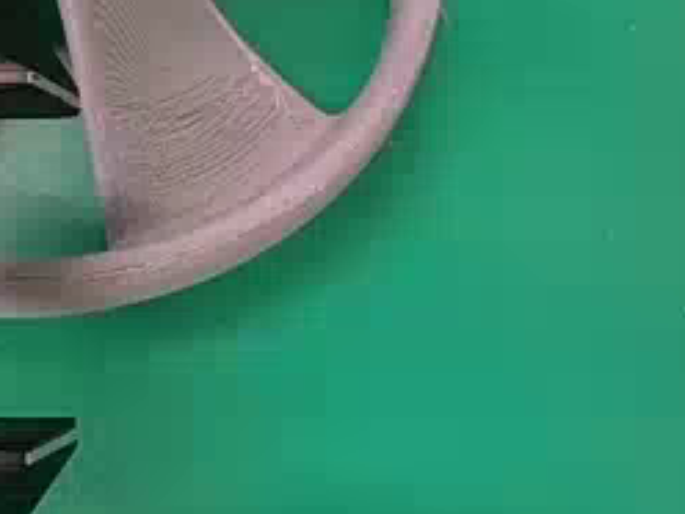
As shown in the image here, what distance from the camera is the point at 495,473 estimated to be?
27.3 centimetres

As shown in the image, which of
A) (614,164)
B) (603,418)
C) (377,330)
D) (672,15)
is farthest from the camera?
(672,15)

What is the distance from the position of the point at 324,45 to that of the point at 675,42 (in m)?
0.216

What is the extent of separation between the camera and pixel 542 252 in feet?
0.967

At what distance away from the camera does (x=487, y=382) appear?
27.6cm

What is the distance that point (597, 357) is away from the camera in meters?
0.299

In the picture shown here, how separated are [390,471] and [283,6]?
0.208 metres

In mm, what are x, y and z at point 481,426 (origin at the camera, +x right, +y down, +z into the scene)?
(64, 78, 273)

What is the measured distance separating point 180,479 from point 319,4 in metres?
0.210

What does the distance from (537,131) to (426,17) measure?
0.100 m

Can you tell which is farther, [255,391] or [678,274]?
[678,274]

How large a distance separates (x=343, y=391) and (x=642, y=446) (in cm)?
16.5

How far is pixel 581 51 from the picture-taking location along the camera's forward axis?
31.9cm

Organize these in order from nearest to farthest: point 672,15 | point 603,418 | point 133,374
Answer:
point 133,374, point 603,418, point 672,15

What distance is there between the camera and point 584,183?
0.309m

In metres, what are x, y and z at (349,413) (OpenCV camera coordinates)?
(0.003, 0.067, 0.253)

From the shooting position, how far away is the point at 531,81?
1.000 ft

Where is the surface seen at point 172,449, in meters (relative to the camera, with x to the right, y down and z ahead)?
(-0.066, 0.075, 0.230)

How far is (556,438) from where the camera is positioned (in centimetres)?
28.6

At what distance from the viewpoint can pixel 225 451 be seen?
0.236m

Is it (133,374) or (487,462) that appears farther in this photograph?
(487,462)

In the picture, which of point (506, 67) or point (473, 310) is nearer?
point (473, 310)

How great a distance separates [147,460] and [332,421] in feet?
0.247
